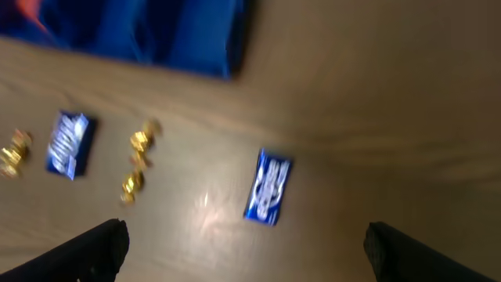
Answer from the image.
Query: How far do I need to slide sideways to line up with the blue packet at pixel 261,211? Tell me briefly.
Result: Close to 11 mm right.
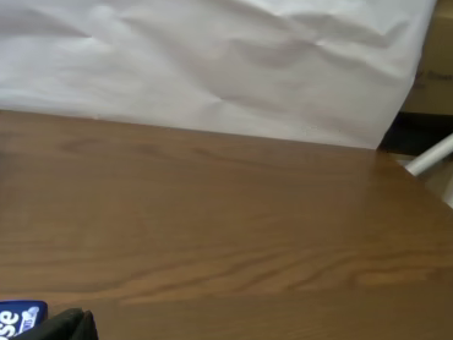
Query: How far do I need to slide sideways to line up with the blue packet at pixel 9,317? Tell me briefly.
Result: Close to 175 mm left.
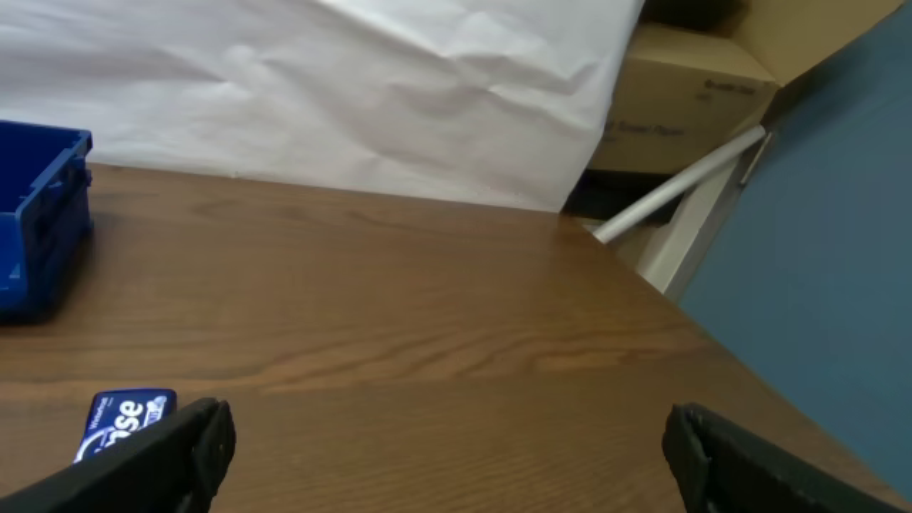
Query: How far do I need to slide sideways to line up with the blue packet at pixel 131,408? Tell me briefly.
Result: Close to 175 mm left.
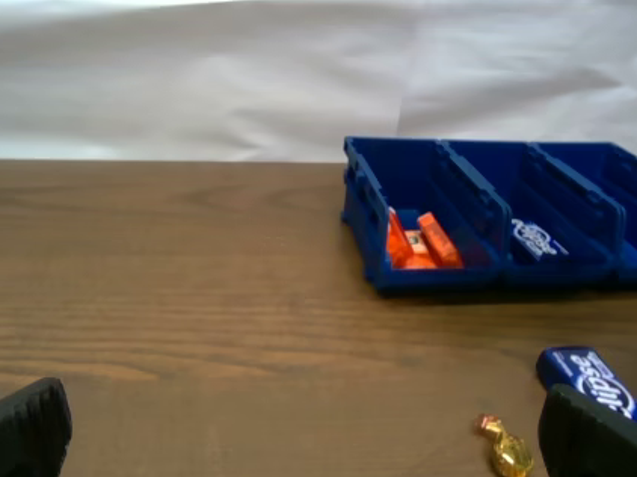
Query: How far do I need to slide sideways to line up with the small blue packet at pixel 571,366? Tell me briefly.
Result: Close to 168 mm right.
